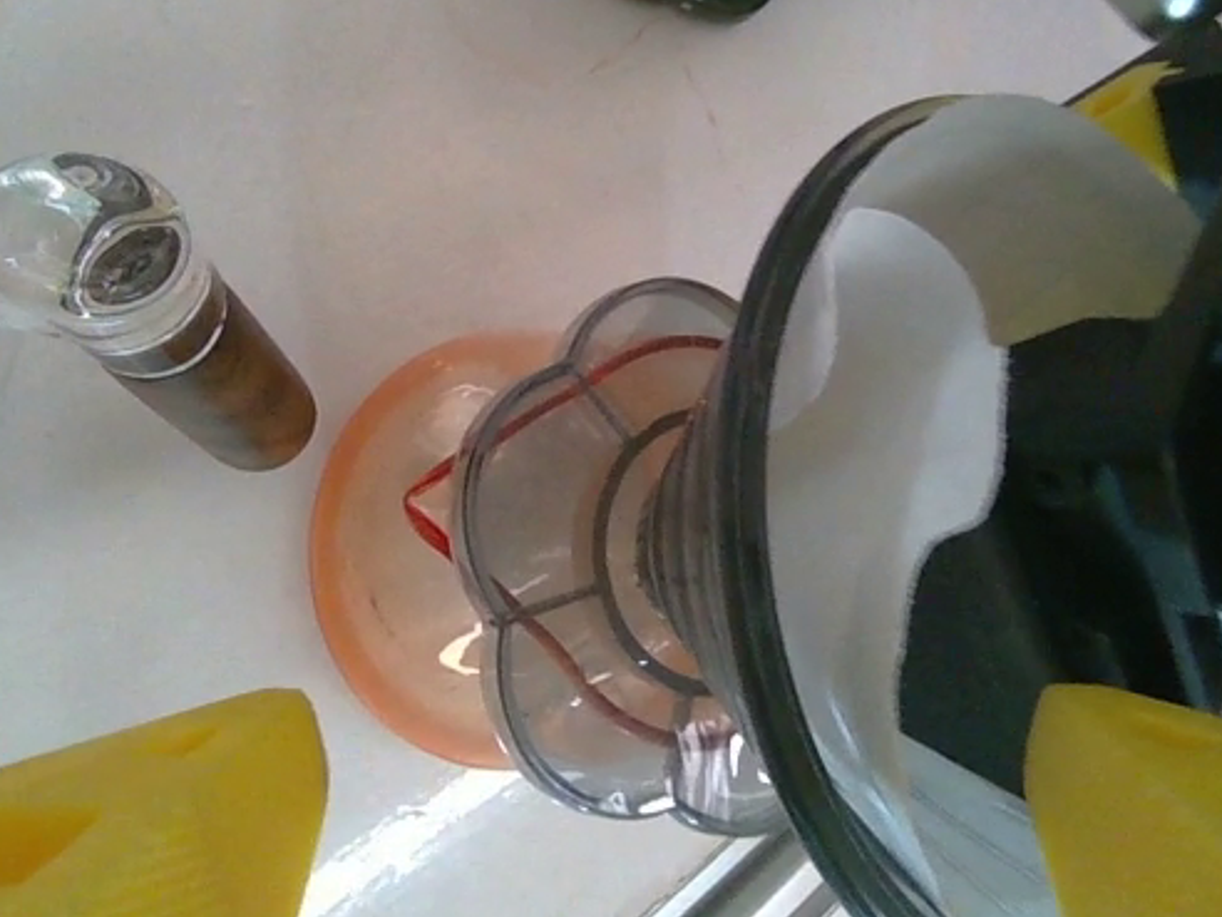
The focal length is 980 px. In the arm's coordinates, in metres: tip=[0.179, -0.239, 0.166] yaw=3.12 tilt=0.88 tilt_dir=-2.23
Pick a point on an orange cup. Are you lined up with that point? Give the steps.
Orange cup: at (373, 575)
Going straight down, the gripper lands at: (280, 661)
Offset right in the picture ≈ 0.018 m
Offset up in the picture ≈ 0.019 m
Picture right, in the arm's axes = (cos(yaw), sin(yaw)) = (cos(3.12), sin(3.12)) = (-1.000, 0.022)
Picture up, in the arm's axes = (-sin(yaw), cos(yaw)) = (-0.022, -1.000)
Move = offset right × picture right + offset up × picture up = 0.018 × (-1.000, 0.022) + 0.019 × (-0.022, -1.000) = (-0.018, -0.019) m
Target = tip + move = (0.179, -0.239) + (-0.018, -0.019) = (0.161, -0.258) m
Distance to move = √((-0.018)² + (-0.019)²) = 0.026 m
Lined up (within 0.02 m)? 0.026 ≥ 0.02, so no
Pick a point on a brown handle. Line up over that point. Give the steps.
Brown handle: at (234, 388)
Going straight down, the gripper lands at: (280, 661)
Offset right in the picture ≈ -0.028 m
Offset up in the picture ≈ 0.045 m
Picture right, in the arm's axes = (cos(yaw), sin(yaw)) = (cos(3.12), sin(3.12)) = (-1.000, 0.022)
Picture up, in the arm's axes = (-sin(yaw), cos(yaw)) = (-0.022, -1.000)
Move = offset right × picture right + offset up × picture up = -0.028 × (-1.000, 0.022) + 0.045 × (-0.022, -1.000) = (0.027, -0.046) m
Target = tip + move = (0.179, -0.239) + (0.027, -0.046) = (0.206, -0.285) m
Distance to move = √(0.027² + (-0.046)²) = 0.053 m
Lined up before the move (within 0.02 m)? 0.053 ≥ 0.02, so no
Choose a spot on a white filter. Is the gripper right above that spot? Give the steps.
White filter: at (895, 403)
Going straight down, the gripper lands at: (280, 661)
Offset right in the picture ≈ 0.028 m
Offset up in the picture ≈ 0.035 m
Picture right, in the arm's axes = (cos(yaw), sin(yaw)) = (cos(3.12), sin(3.12)) = (-1.000, 0.022)
Picture up, in the arm's axes = (-sin(yaw), cos(yaw)) = (-0.022, -1.000)
Move = offset right × picture right + offset up × picture up = 0.028 × (-1.000, 0.022) + 0.035 × (-0.022, -1.000) = (-0.029, -0.034) m
Target = tip + move = (0.179, -0.239) + (-0.029, -0.034) = (0.150, -0.273) m
Distance to move = √((-0.029)² + (-0.034)²) = 0.045 m
Lined up (within 0.02 m)? 0.045 ≥ 0.02, so no
